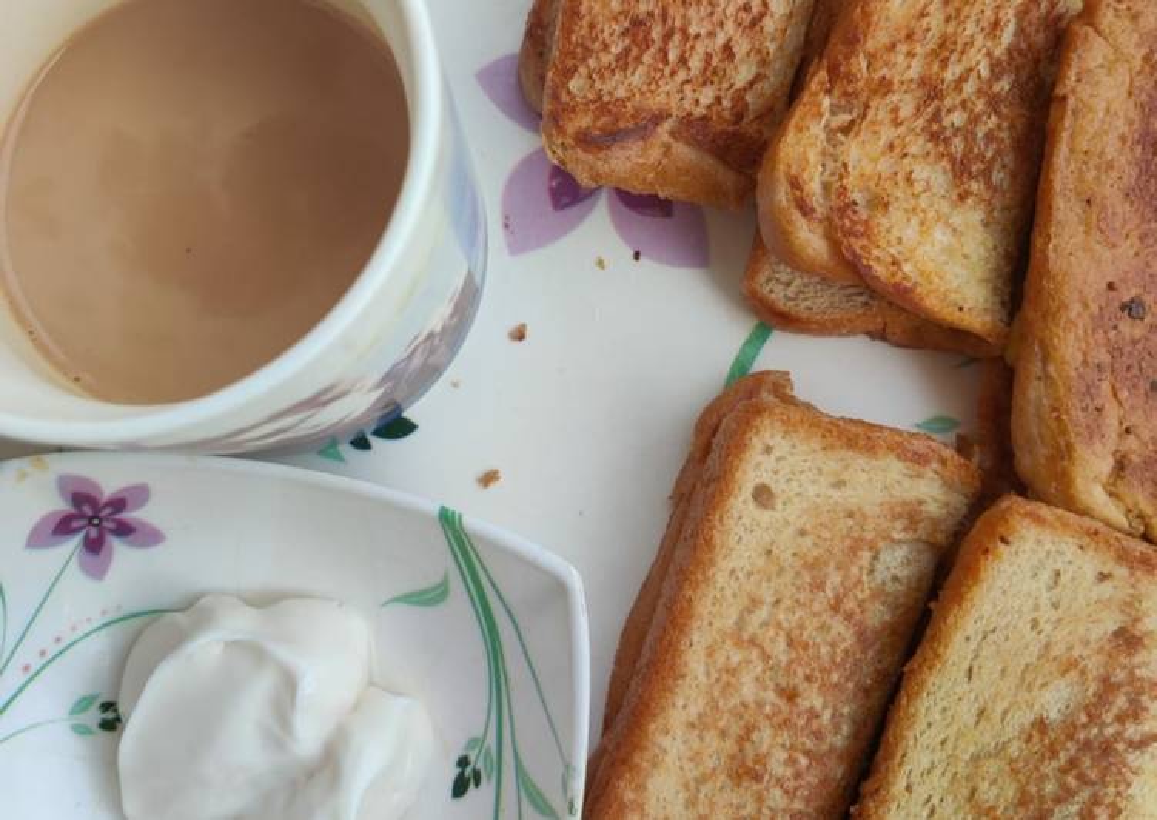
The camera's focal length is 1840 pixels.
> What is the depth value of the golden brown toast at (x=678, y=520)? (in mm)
367 mm.
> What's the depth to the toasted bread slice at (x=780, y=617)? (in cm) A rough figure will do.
36 cm.
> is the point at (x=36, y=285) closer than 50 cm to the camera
Yep.
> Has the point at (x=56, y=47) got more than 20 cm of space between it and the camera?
Yep.
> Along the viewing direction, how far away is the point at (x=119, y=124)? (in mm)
337 mm.
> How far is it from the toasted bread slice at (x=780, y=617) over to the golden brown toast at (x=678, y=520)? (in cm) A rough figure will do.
3 cm.
